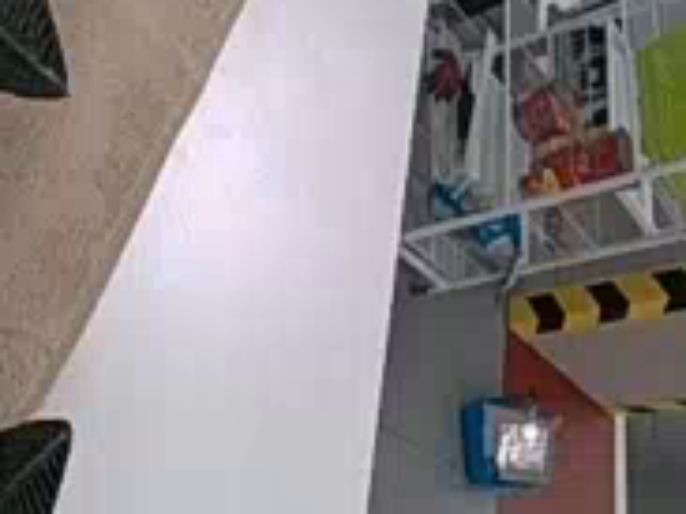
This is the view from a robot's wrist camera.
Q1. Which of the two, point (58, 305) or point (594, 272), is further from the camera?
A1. point (594, 272)

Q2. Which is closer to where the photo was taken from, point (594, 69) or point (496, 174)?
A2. point (496, 174)

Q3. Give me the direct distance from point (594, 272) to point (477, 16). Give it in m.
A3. 0.9

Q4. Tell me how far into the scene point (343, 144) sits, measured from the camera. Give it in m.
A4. 0.5

